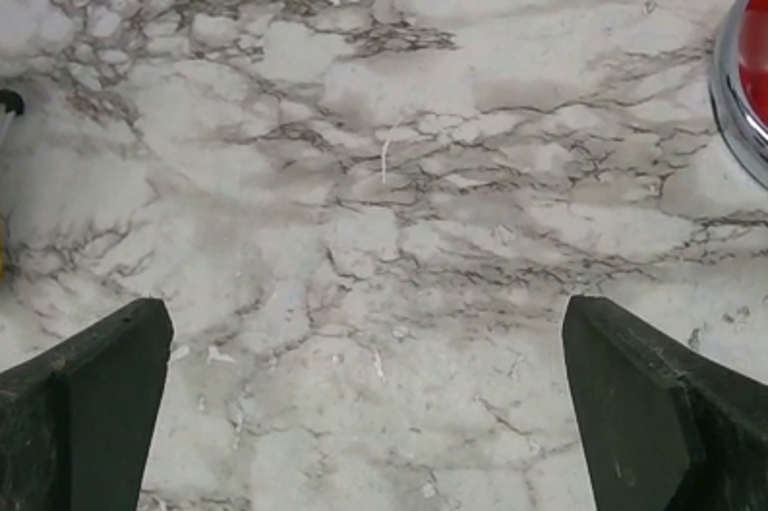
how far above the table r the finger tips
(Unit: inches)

8.0 inches

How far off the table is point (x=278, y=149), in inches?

0.0 inches

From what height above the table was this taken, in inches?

13.3 inches

